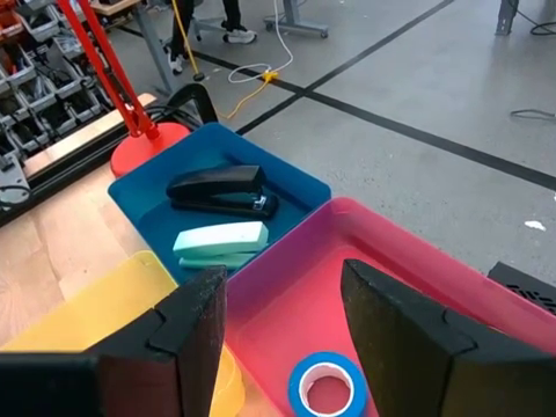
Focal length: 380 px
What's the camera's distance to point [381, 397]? 0.08m.
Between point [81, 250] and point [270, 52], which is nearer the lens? Point [81, 250], it seems.
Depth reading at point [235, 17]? It's about 3.18m away.
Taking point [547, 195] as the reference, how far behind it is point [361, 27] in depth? I'd say 1.44m.
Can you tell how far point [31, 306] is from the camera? Maybe 0.46m.
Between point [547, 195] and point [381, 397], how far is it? Close to 1.67m.
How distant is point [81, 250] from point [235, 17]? My estimate is 3.15m.
